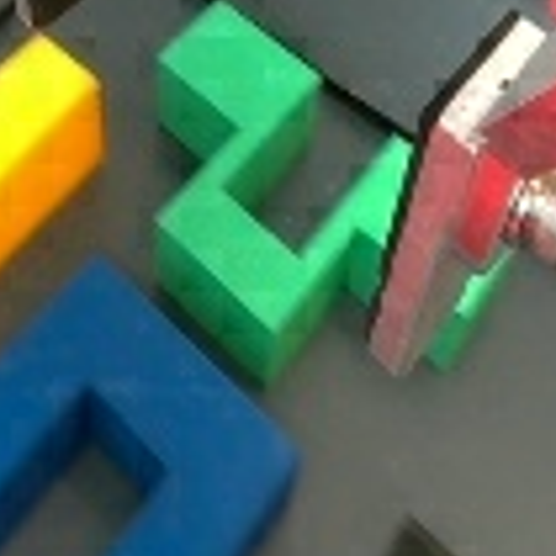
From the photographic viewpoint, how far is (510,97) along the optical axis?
0.11 m

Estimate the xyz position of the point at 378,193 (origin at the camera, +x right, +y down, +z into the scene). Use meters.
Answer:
(0.040, -0.026, 0.352)

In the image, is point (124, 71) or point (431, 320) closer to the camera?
point (431, 320)

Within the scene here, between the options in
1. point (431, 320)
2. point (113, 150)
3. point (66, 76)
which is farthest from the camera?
point (113, 150)

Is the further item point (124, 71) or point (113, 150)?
point (124, 71)

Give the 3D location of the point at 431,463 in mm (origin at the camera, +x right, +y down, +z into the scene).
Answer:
(58, 54, 330)

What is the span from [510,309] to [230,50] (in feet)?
0.49

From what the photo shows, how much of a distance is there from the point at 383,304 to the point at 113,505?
189mm

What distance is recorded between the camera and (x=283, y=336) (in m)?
0.32

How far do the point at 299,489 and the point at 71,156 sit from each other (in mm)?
147

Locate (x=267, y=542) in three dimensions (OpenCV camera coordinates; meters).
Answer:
(-0.004, 0.073, 0.305)

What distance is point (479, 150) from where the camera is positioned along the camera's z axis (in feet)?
0.38

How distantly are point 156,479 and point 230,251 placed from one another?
76 millimetres

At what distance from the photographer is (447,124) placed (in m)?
0.12

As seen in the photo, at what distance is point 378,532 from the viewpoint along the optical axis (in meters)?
0.31

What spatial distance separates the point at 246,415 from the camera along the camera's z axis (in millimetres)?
294

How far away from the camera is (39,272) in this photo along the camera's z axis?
0.35 meters

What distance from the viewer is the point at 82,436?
1.004ft

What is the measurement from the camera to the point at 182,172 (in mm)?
385

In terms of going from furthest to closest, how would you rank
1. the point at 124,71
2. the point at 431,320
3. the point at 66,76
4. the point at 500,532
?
the point at 124,71, the point at 66,76, the point at 500,532, the point at 431,320

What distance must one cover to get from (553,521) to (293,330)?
0.362 ft

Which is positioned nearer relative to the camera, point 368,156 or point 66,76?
point 66,76

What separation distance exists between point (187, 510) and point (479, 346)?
147 mm
